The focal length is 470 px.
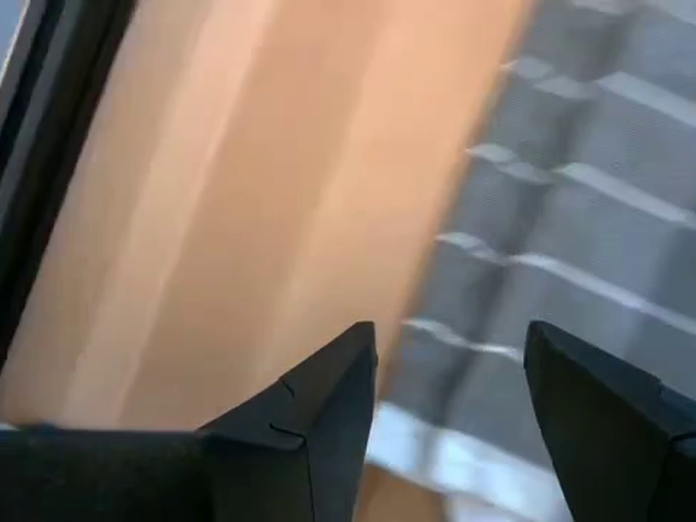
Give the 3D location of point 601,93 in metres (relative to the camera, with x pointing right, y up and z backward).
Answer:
(0.082, 0.055, -0.145)

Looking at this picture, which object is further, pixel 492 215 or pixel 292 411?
pixel 492 215

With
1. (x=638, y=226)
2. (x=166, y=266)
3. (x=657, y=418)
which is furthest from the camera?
(x=166, y=266)

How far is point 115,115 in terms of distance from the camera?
184mm

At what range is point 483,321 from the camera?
0.501 feet

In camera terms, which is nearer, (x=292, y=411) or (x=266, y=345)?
(x=292, y=411)

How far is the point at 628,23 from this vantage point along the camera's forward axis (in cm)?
14.3

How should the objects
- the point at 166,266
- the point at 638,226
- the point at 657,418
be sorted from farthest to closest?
the point at 166,266, the point at 638,226, the point at 657,418

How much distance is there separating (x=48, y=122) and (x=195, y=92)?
0.056m

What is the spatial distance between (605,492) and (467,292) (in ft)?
0.298

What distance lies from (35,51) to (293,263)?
12.3 centimetres

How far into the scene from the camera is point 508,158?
0.152 m

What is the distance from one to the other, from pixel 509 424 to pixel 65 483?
14.0 centimetres

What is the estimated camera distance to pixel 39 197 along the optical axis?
188mm

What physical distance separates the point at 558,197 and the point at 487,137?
3.1 cm

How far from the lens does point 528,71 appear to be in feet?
0.493

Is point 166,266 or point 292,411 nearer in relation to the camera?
point 292,411

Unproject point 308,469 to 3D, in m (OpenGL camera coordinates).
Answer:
(-0.005, -0.026, -0.060)

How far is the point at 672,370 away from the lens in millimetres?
139

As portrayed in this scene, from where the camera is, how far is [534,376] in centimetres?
9.4

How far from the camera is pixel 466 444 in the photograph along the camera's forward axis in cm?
15.3

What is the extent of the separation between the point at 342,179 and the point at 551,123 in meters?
0.072

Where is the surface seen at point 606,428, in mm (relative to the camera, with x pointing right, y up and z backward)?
(38, -25, -65)
